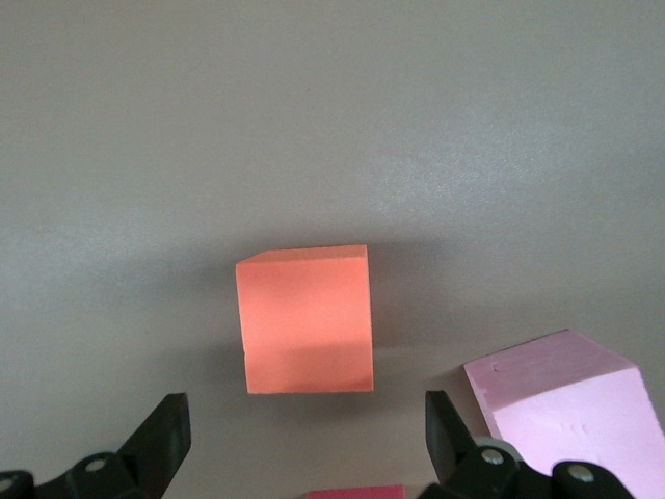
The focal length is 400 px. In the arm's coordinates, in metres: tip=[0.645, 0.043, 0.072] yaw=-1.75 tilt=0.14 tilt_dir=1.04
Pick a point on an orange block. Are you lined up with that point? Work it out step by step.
Orange block: at (306, 320)
Going straight down, the gripper lands at: (316, 378)
Error right in the image ≈ -0.004 m
Error up in the image ≈ 0.028 m
Image right, in the arm's axes = (cos(yaw), sin(yaw)) = (cos(-1.75), sin(-1.75)) = (-0.178, -0.984)
Image up, in the arm's axes = (-sin(yaw), cos(yaw)) = (0.984, -0.178)
Move = error right × image right + error up × image up = -0.004 × (-0.178, -0.984) + 0.028 × (0.984, -0.178) = (0.028, -0.001) m
Goal = tip + move = (0.645, 0.043) + (0.028, -0.001) = (0.673, 0.042) m
Length of the move = √(0.028² + (-0.001)²) = 0.028 m
Lined up (within 0.02 m)? 0.028 ≥ 0.02, so no
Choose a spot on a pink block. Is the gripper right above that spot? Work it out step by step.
Pink block: at (565, 405)
Going straight down, the gripper lands at: (316, 378)
Error right in the image ≈ 0.108 m
Error up in the image ≈ -0.009 m
Image right, in the arm's axes = (cos(yaw), sin(yaw)) = (cos(-1.75), sin(-1.75)) = (-0.178, -0.984)
Image up, in the arm's axes = (-sin(yaw), cos(yaw)) = (0.984, -0.178)
Move = error right × image right + error up × image up = 0.108 × (-0.178, -0.984) + (-0.009) × (0.984, -0.178) = (-0.028, -0.105) m
Goal = tip + move = (0.645, 0.043) + (-0.028, -0.105) = (0.617, -0.062) m
Length of the move = √((-0.028)² + (-0.105)²) = 0.109 m
Lined up (within 0.02 m)? 0.109 ≥ 0.02, so no
